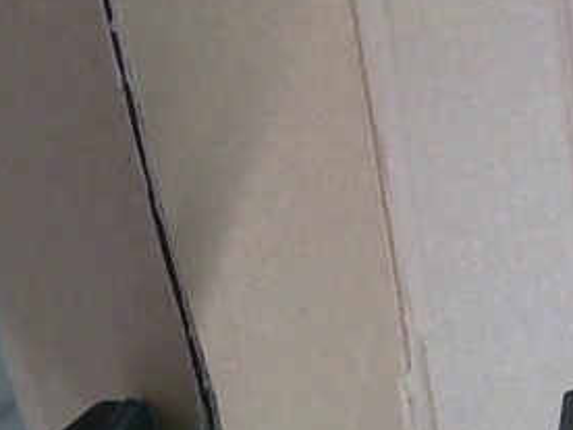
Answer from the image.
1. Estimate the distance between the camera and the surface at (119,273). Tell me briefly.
3.7 in or so.
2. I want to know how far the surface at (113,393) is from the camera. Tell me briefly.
About 4.1 in.
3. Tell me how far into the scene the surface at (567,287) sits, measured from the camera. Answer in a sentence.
It's roughly 7.8 in from the lens.
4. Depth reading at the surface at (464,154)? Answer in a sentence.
It's 7.2 in away.
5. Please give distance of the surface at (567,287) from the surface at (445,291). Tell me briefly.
Around 1.3 in, point to point.
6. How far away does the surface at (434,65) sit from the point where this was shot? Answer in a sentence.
It's 6.9 in away.
